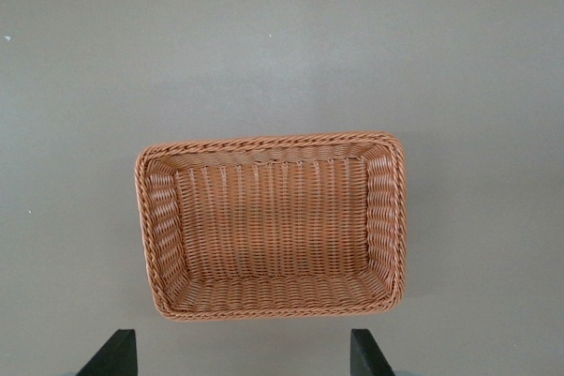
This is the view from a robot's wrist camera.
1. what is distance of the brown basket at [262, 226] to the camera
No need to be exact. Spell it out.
fifty-three centimetres
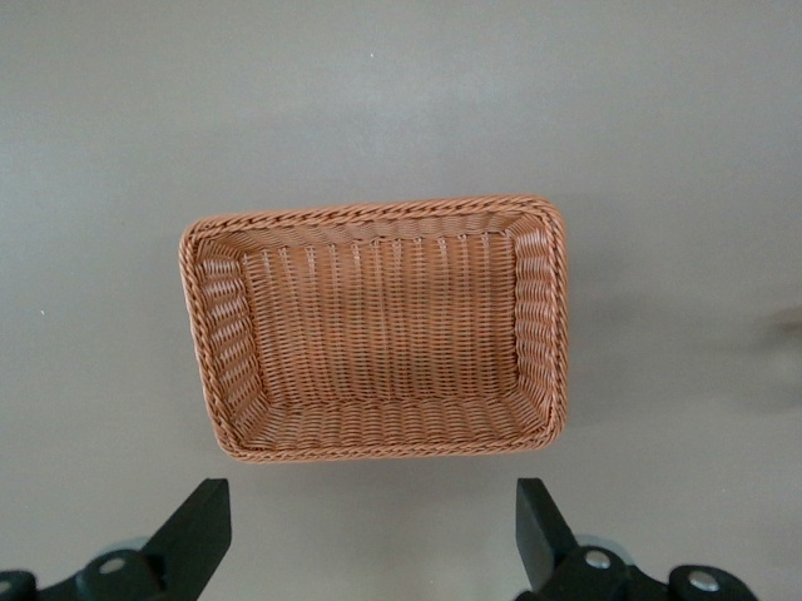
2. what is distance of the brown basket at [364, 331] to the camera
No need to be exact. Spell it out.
fifty centimetres
